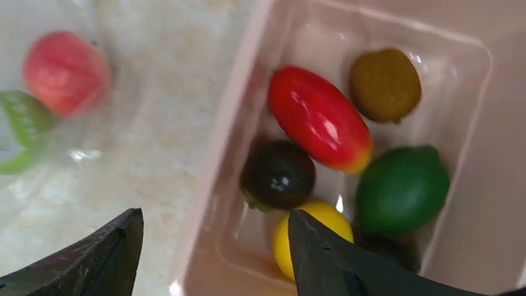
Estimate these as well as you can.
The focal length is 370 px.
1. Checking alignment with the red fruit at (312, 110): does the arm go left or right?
right
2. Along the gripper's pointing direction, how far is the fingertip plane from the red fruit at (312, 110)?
15.2cm
